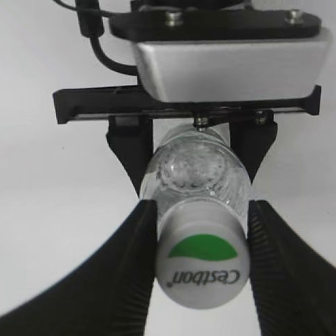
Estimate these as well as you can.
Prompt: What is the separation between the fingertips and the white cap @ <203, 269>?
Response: 21mm.

